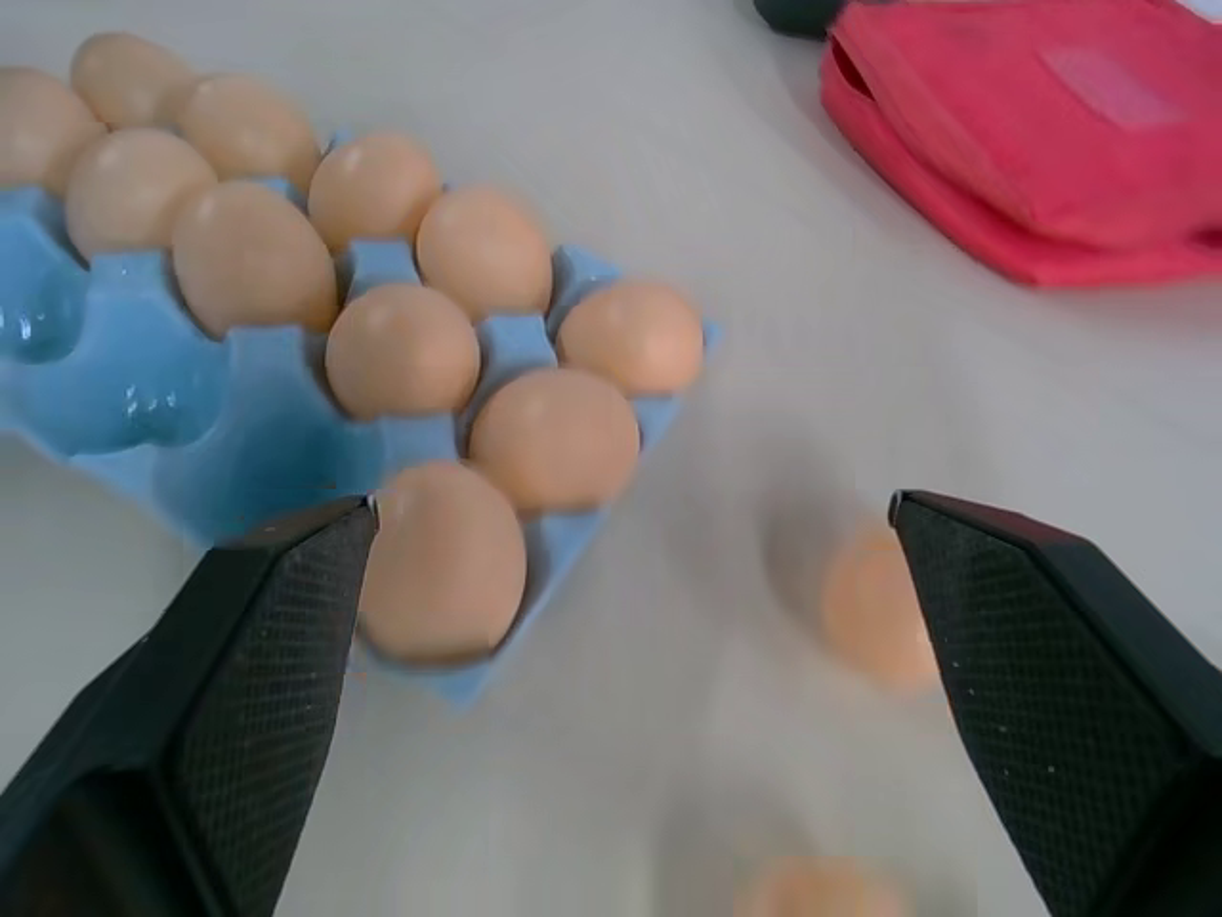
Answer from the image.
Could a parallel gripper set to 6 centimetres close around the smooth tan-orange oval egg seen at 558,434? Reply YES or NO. YES
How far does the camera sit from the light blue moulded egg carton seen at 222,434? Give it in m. 0.163
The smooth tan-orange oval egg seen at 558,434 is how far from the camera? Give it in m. 0.170
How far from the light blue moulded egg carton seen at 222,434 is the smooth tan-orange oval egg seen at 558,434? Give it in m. 0.073
